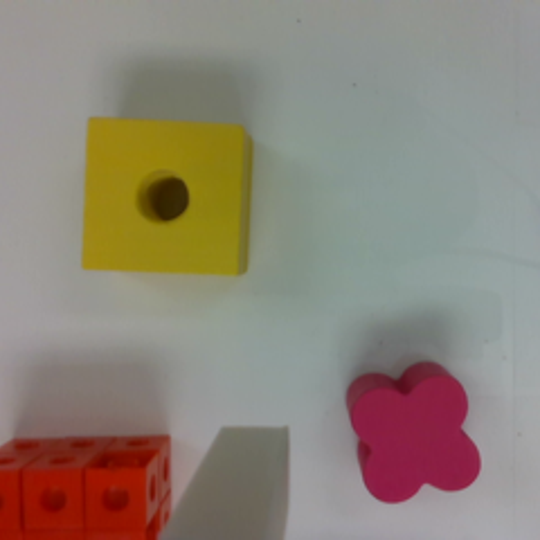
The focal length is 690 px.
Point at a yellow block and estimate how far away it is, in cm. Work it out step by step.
Location: (167, 183)
Edges: (164, 272), (170, 123)
Size in the image = √((170 - 164)² + (272 - 123)²) = 149 px
True size ≈ 4.8 cm
Distance = focal length × true size / size in the image = 690 × 4.8 / 149 = 22.2 cm
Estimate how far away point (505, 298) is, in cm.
25.5
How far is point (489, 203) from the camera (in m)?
0.254
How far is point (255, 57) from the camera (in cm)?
25.1
